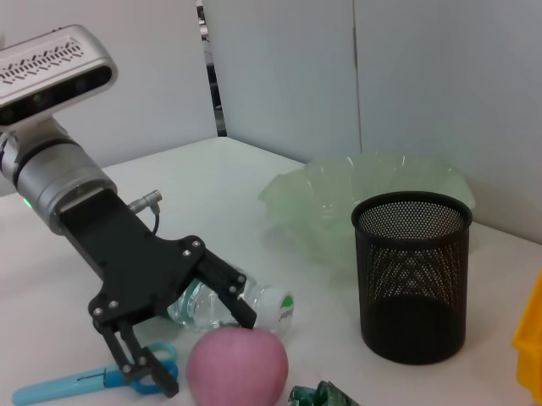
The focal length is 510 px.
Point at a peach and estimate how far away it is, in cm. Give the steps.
Position in the image: (236, 363)
Endpoints: (187, 366), (288, 366)
Size in the image = 288 - 187 = 101 px
True size ≈ 6.8 cm
Distance = focal length × true size / size in the image = 510 × 6.8 / 101 = 34.3 cm
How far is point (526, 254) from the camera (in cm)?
49.5
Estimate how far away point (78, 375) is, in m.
0.401
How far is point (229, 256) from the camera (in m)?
0.561
